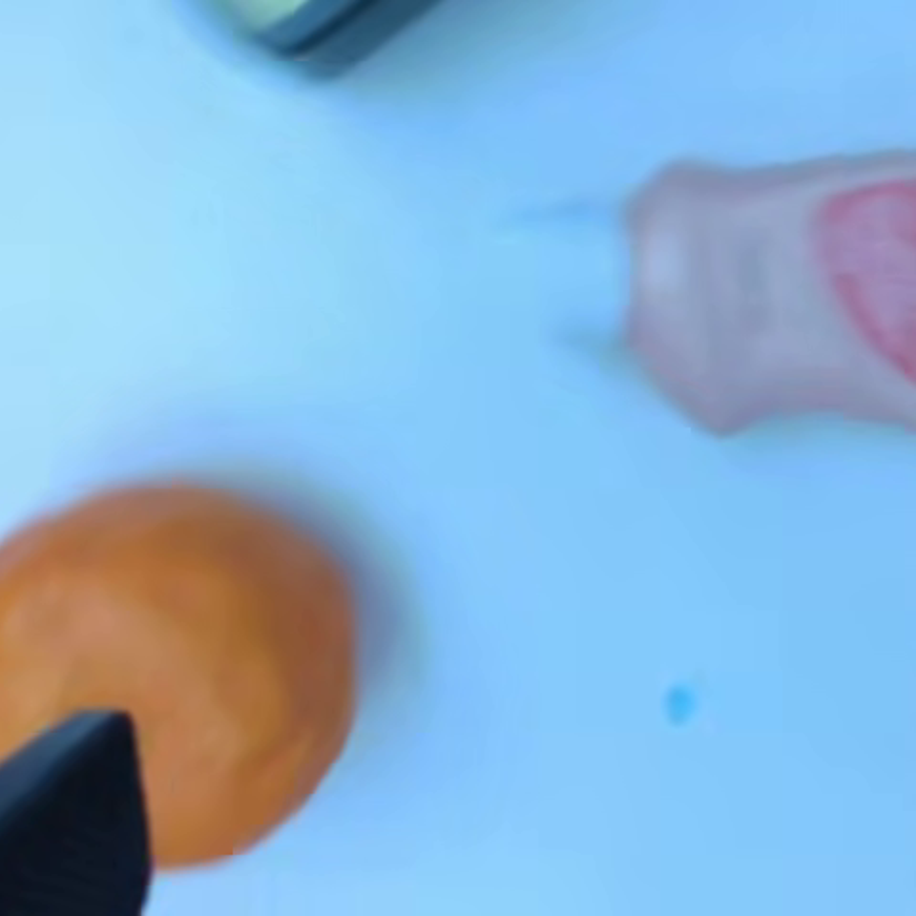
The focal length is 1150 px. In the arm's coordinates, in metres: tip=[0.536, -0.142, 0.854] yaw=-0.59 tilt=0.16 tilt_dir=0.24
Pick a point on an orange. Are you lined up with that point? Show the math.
Orange: at (147, 659)
Where the gripper would land: (490, 455)
Error right in the image ~ -0.059 m
Error up in the image ~ -0.018 m
Image right, in the arm's axes = (cos(yaw), sin(yaw)) = (cos(-0.59), sin(-0.59)) = (0.831, -0.556)
Image up, in the arm's axes = (-sin(yaw), cos(yaw)) = (0.556, 0.831)
Move = error right * image right + error up * image up = -0.059 * (0.831, -0.556) + (-0.018) * (0.556, 0.831) = (-0.059, 0.018) m
Target = tip + move = (0.536, -0.142) + (-0.059, 0.018) = (0.477, -0.124) m
Distance to move = sqrt((-0.059)**2 + 0.018**2) = 0.062 m
Lined up (within 0.02 m)? 0.062 >= 0.02, so no
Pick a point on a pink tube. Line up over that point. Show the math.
Pink tube: at (899, 294)
Where the gripper would land: (490, 455)
Error right in the image ~ 0.073 m
Error up in the image ~ 0.035 m
Image right, in the arm's axes = (cos(yaw), sin(yaw)) = (cos(-0.59), sin(-0.59)) = (0.831, -0.556)
Image up, in the arm's axes = (-sin(yaw), cos(yaw)) = (0.556, 0.831)
Move = error right * image right + error up * image up = 0.073 * (0.831, -0.556) + 0.035 * (0.556, 0.831) = (0.080, -0.012) m
Target = tip + move = (0.536, -0.142) + (0.080, -0.012) = (0.616, -0.154) m
Distance to move = sqrt(0.080**2 + (-0.012)**2) = 0.081 m
Lined up already (within 0.02 m)? 0.081 >= 0.02, so no
